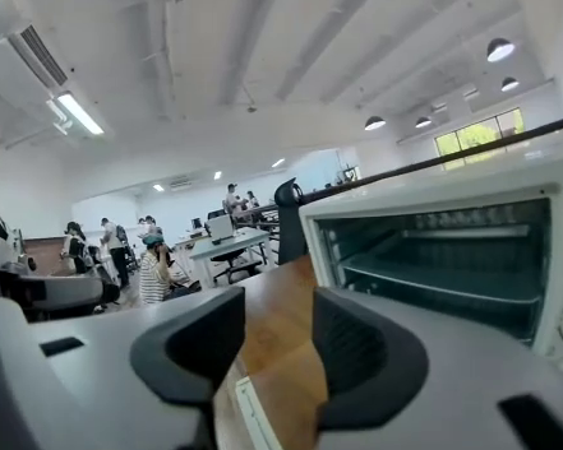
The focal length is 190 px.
Checking: how far is the point at (412, 279) from my camera right now in cm? -> About 23cm.
Checking: how far is the point at (240, 80) from my camera right now in cm? -> About 285cm.
Checking: how far is the point at (309, 60) from my camera right now in cm? -> About 285cm.
